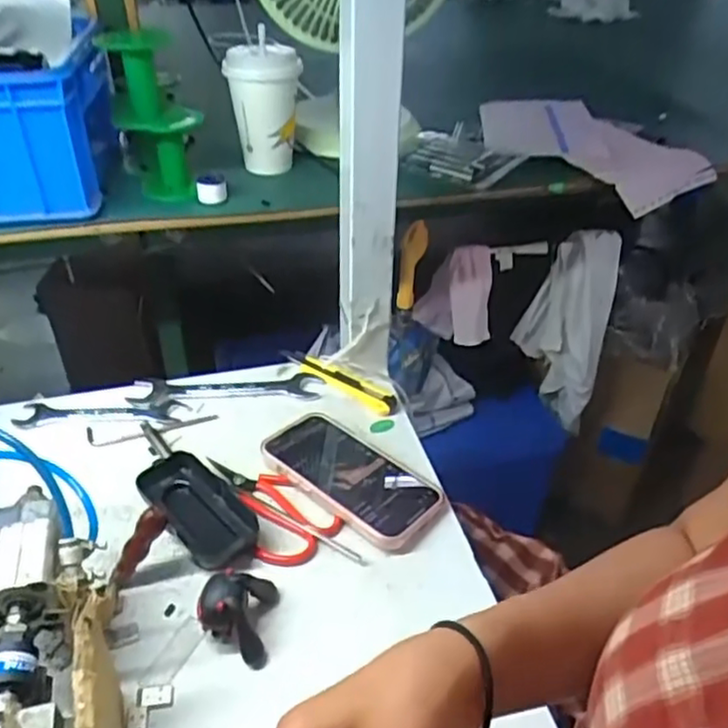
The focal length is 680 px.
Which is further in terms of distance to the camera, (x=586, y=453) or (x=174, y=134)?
(x=586, y=453)

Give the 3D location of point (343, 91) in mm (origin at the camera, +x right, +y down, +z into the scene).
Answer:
(-19, -251, 629)

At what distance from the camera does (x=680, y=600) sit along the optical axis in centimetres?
26.8

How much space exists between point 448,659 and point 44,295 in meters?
1.648

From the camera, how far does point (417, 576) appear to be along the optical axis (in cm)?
49.5

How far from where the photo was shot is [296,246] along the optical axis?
0.975 meters

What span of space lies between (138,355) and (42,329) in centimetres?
25.5

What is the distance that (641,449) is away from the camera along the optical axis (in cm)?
121.3

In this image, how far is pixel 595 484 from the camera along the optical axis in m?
1.323

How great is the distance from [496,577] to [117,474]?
1.164 ft

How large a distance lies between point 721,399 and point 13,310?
1.637 metres

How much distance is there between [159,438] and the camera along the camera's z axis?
596 mm

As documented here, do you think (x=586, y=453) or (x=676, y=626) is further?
(x=586, y=453)

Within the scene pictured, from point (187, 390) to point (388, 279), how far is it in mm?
218

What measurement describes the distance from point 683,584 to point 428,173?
21.47 inches

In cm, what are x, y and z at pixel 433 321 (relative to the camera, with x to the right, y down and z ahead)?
(11.1, -6.8, 108.4)

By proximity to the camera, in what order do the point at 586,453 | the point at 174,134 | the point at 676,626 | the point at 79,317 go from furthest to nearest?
1. the point at 79,317
2. the point at 586,453
3. the point at 174,134
4. the point at 676,626

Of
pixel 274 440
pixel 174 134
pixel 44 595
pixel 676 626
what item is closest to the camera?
pixel 676 626

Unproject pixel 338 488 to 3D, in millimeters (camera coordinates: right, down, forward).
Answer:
(-20, 99, 541)

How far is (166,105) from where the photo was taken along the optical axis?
68.5 cm

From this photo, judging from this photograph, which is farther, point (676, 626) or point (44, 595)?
point (44, 595)

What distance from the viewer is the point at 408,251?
91.4cm

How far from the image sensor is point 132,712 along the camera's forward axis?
41.1cm
